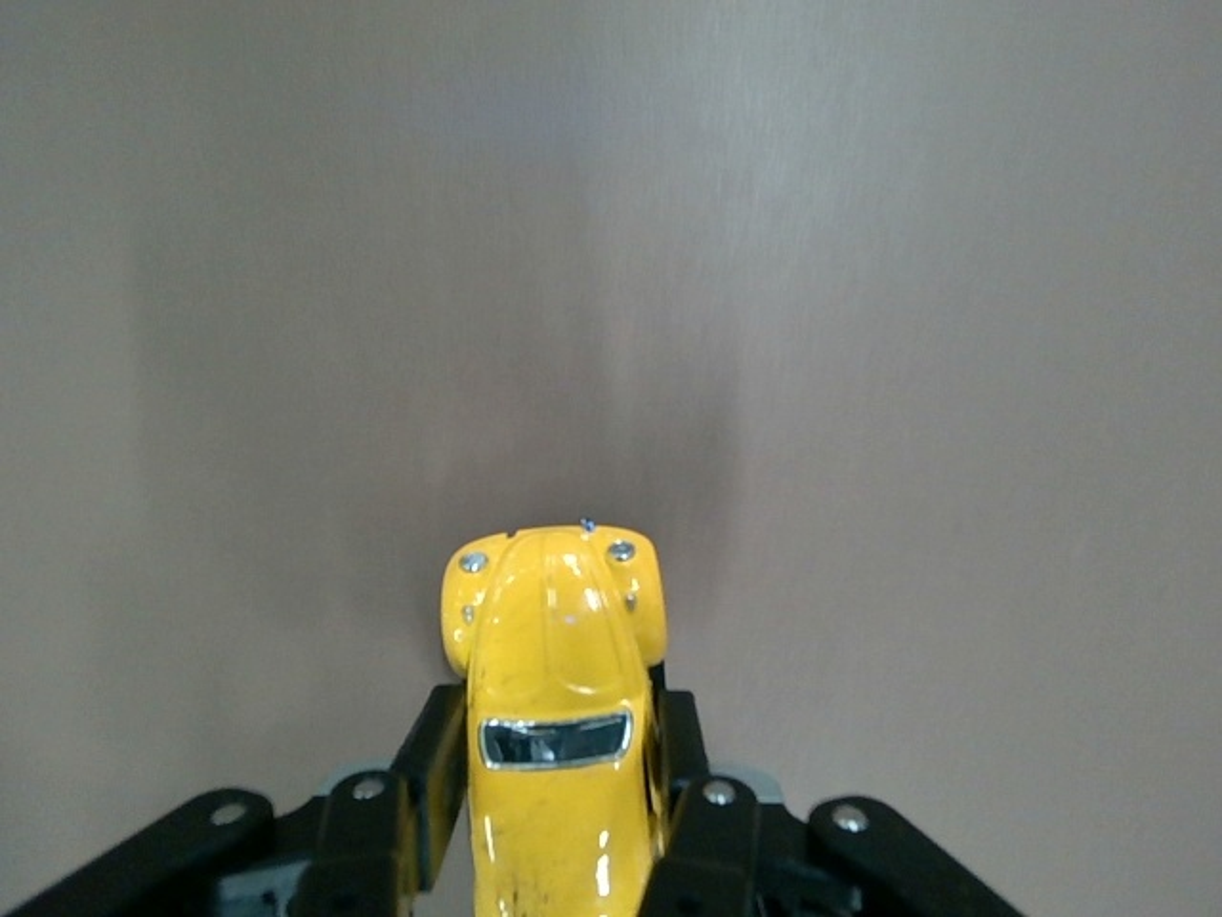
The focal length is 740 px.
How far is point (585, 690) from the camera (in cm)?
14.1
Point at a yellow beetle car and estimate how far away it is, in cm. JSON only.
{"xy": [554, 612], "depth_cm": 14.6}
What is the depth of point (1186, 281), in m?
0.17
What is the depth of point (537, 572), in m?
0.15
